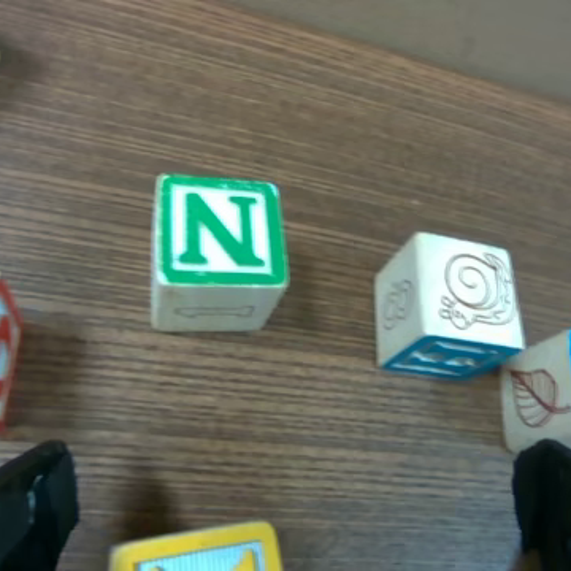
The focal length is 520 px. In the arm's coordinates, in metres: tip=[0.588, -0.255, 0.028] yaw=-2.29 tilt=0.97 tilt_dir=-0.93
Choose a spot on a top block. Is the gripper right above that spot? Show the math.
Top block: at (219, 264)
Going straight down, the gripper lands at: (252, 490)
Gap right in the picture: about -0.017 m
Gap up in the picture: about 0.046 m
Picture right, in the arm's axes = (cos(yaw), sin(yaw)) = (cos(-2.29), sin(-2.29)) = (-0.659, -0.752)
Picture up, in the arm's axes = (-sin(yaw), cos(yaw)) = (0.752, -0.659)
Move = gap right * picture right + gap up * picture up = -0.017 * (-0.659, -0.752) + 0.046 * (0.752, -0.659) = (0.046, -0.018) m
New position = tip + move = (0.588, -0.255) + (0.046, -0.018) = (0.634, -0.273) m
Distance to move = sqrt(0.046^2 + (-0.018)^2) = 0.049 m
Lined up (within 0.02 m)? 0.049 >= 0.02, so no
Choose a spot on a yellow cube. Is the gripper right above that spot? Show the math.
Yellow cube: at (233, 548)
Going straight down, the gripper lands at: (252, 490)
Gap right in the picture: about -0.010 m
Gap up in the picture: about -0.013 m
Picture right, in the arm's axes = (cos(yaw), sin(yaw)) = (cos(-2.29), sin(-2.29)) = (-0.659, -0.752)
Picture up, in the arm's axes = (-sin(yaw), cos(yaw)) = (0.752, -0.659)
Move = gap right * picture right + gap up * picture up = -0.010 * (-0.659, -0.752) + (-0.013) * (0.752, -0.659) = (-0.003, 0.016) m
New position = tip + move = (0.588, -0.255) + (-0.003, 0.016) = (0.585, -0.239) m
Distance to move = sqrt((-0.003)^2 + 0.016^2) = 0.016 m
Lined up (within 0.02 m)? 0.016 < 0.02, so yes
